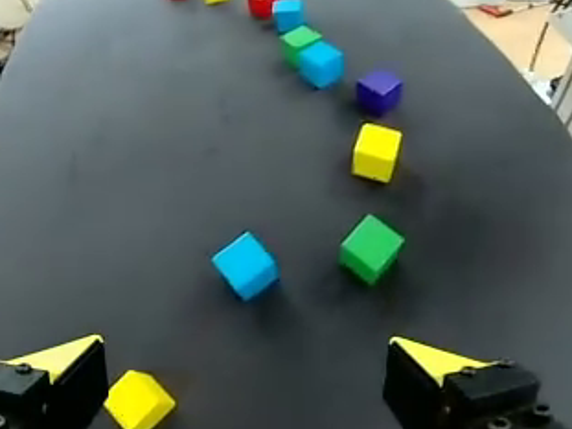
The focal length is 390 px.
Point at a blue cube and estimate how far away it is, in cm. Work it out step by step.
Position in the image: (245, 262)
Edge pixels: (230, 245), (264, 288)
Size in pixels = sqrt((264 - 230)^2 + (288 - 245)^2) = 55 px
Actual size: about 3.8 cm
Depth = focal length * actual size / size in pixels = 390 * 3.8 / 55 = 26.9 cm
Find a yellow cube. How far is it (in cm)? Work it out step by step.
Position in the image: (376, 151)
Edge pixels: (369, 177), (382, 127)
Size in pixels = sqrt((382 - 369)^2 + (177 - 127)^2) = 52 px
Actual size: about 4.1 cm
Depth = focal length * actual size / size in pixels = 390 * 4.1 / 52 = 30.7 cm
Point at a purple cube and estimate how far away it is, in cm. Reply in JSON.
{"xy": [379, 91], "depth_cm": 31.3}
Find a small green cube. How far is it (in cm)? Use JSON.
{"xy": [370, 247], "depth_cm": 24.5}
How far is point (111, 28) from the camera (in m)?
0.529
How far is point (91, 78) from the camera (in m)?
0.464
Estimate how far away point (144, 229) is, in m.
0.323
